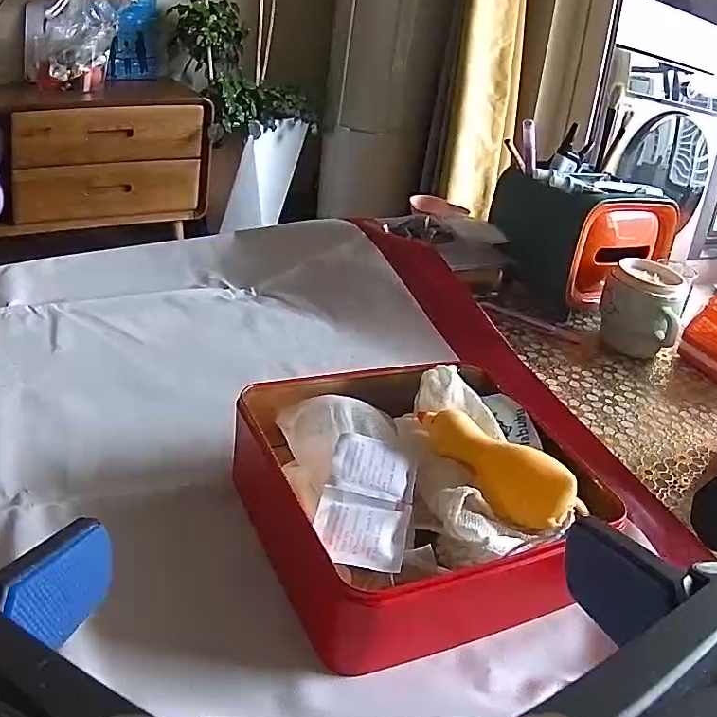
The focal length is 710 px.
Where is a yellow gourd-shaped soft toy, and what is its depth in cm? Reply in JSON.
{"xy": [523, 482], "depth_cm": 37.2}
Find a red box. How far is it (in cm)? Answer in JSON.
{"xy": [359, 632], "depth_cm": 31.1}
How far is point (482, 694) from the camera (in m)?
0.323
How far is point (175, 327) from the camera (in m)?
0.621
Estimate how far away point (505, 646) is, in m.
0.352
